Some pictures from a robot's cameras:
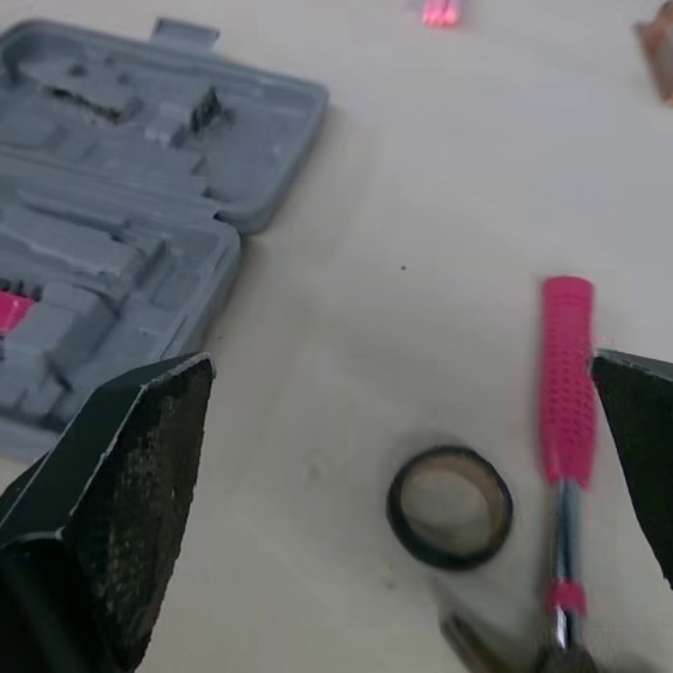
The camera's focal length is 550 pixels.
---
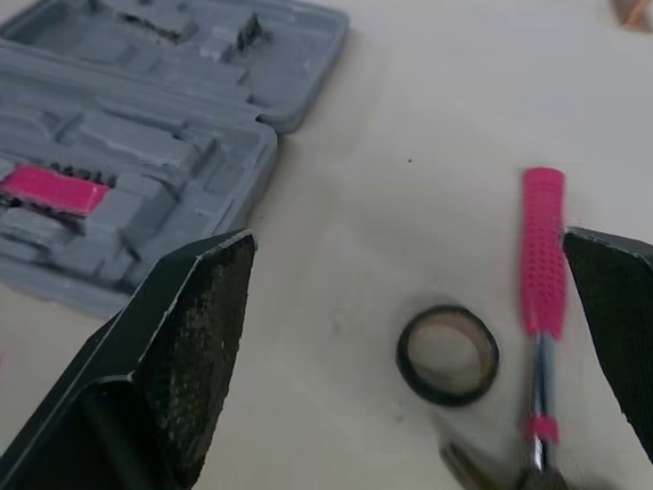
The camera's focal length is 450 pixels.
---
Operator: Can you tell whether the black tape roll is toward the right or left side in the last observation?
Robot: right
